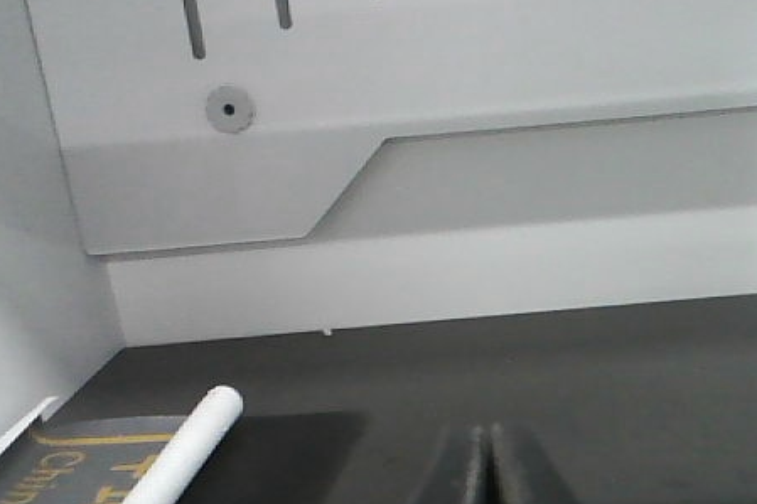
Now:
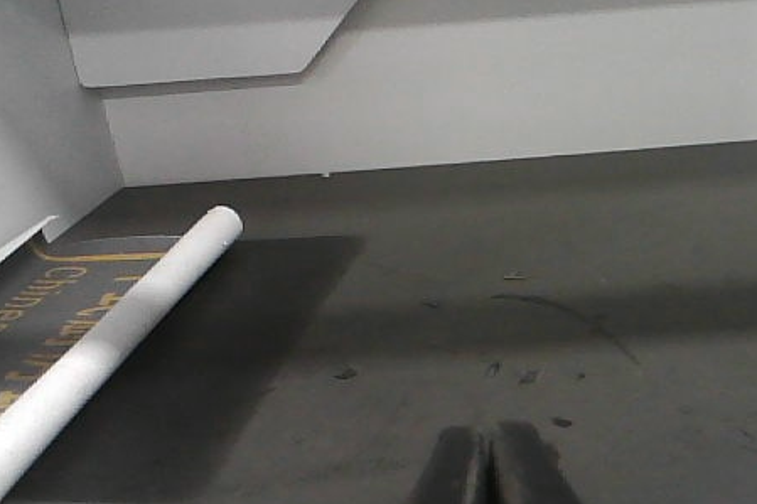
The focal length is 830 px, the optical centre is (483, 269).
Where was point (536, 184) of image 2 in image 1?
[539, 347]
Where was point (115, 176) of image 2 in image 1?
[117, 338]
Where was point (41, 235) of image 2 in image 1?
[39, 419]
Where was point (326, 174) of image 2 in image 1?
[327, 332]
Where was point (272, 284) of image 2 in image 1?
[272, 476]
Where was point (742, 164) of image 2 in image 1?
[745, 324]
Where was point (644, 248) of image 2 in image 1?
[652, 433]
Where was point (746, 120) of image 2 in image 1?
[746, 275]
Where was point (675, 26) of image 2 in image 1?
[672, 187]
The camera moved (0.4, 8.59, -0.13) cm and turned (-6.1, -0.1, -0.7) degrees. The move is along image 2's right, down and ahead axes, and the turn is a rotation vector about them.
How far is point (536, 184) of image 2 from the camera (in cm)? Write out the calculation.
In image 1: (539, 347)
Lens distortion: small
Corrected for the turn = (539, 347) rotated by (6.1, 0.1, 0.7) degrees = (540, 259)
Disparity in y = 259 − 184 = 75 px
Pixels from centre = 259 − 269 = -10 px
Depth = (focal length × move down − pixels from centre × move ahead) / disparity = (830 × 8.59 − (-10) × (-0.13)) / 75 = (7129.7 − 1.3) / 75 = 7128.4 / 75 = 95.0 cm
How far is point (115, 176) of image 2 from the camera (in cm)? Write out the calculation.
In image 1: (117, 338)
Lens distortion: small
Corrected for the turn = (117, 338) rotated by (6.1, 0.1, 0.7) degrees = (120, 245)
Disparity in y = 245 − 176 = 69 px
Pixels from centre = 245 − 269 = -24 px
Depth = (focal length × move down − pixels from centre × move ahead) / disparity = (830 × 8.59 − (-24) × (-0.13)) / 69 = (7129.7 − 3.12) / 69 = 7126.58 / 69 = 103.3 cm
